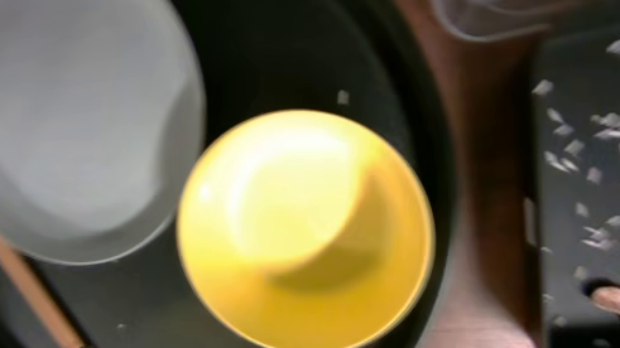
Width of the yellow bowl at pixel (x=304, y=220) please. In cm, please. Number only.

12.1

